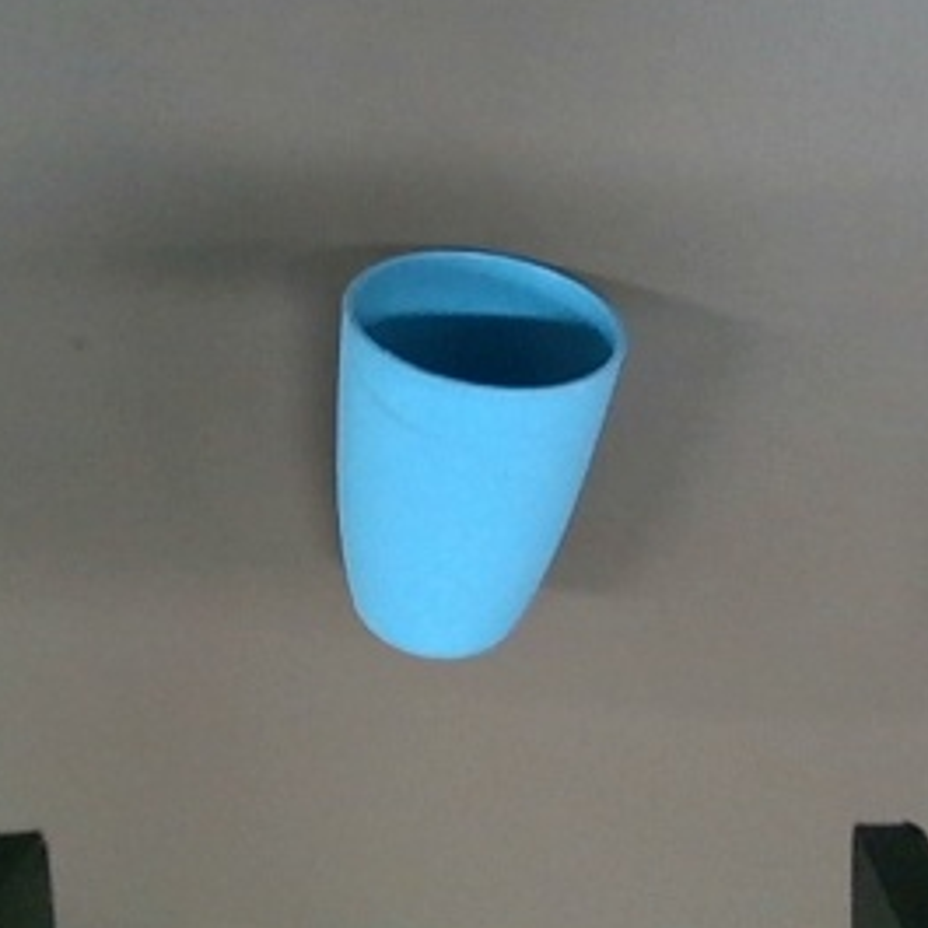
[request] Okay, and how long is the cup, in inches? Just the number.
[reply] 4.7
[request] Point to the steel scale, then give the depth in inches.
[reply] not in frame
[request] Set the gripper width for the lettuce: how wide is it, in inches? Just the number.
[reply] no lettuce in this image
